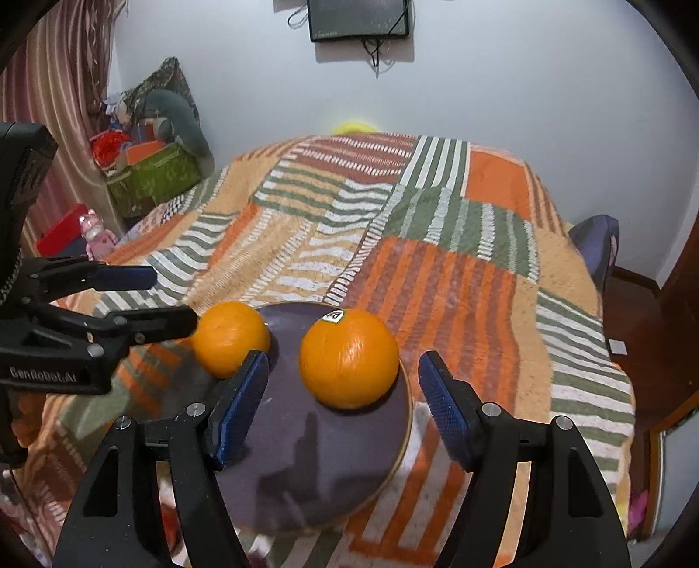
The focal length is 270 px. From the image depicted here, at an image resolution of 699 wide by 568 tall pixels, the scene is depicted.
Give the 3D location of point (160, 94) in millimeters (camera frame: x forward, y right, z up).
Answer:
(905, -974, 1050)

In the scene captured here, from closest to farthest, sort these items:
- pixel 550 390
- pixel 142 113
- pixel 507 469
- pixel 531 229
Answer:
pixel 507 469 < pixel 550 390 < pixel 531 229 < pixel 142 113

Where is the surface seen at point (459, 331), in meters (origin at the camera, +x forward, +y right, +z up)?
(0.216, 0.101, -0.036)

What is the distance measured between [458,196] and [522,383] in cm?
27.1

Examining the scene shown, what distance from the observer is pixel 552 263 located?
0.270m

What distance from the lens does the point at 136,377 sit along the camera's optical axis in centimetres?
20.7

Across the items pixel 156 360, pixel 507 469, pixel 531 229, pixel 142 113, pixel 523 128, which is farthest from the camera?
pixel 142 113

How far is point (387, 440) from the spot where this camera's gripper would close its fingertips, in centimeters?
6.7

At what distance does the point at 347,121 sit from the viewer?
1023 mm

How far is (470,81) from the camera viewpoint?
2.402 ft

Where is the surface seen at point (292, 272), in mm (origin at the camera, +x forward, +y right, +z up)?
(301, -55, 20)

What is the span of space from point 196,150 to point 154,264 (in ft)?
4.136

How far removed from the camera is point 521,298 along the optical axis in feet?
0.815

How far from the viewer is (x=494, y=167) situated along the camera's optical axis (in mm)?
386

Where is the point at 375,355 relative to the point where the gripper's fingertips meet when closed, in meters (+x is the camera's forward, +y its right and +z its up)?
(0.025, 0.018, -0.002)

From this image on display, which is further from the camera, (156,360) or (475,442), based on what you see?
(156,360)

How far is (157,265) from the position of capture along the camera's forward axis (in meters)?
0.331

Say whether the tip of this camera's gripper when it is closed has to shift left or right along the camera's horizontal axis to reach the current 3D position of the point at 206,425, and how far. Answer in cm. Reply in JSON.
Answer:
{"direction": "left", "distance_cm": 4.3}

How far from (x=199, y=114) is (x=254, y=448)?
1631 millimetres

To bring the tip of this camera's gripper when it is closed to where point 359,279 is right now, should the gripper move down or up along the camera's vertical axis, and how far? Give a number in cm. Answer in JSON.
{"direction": "up", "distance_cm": 4.7}

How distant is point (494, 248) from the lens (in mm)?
274

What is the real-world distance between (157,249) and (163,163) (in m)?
1.160

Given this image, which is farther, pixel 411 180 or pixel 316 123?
pixel 316 123

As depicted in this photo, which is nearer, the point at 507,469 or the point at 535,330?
the point at 507,469

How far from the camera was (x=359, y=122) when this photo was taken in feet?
3.319

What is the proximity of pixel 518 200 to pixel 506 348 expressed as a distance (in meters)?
0.274

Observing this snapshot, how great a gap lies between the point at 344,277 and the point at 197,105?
1529mm
